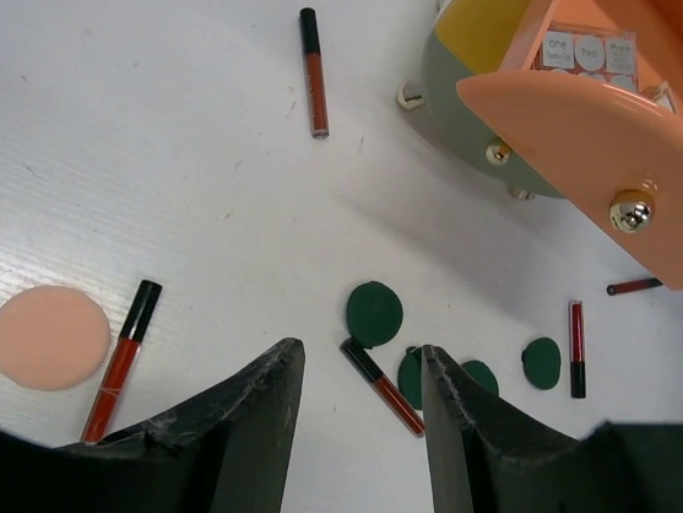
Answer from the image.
- is the peach puff at <48, 338> left of the jaws
Reply YES or NO.
- YES
- Estimate how much forward motion is left before the fingertips come level with the peach puff at <48, 338>. Roughly is fine.
- About 7 centimeters.
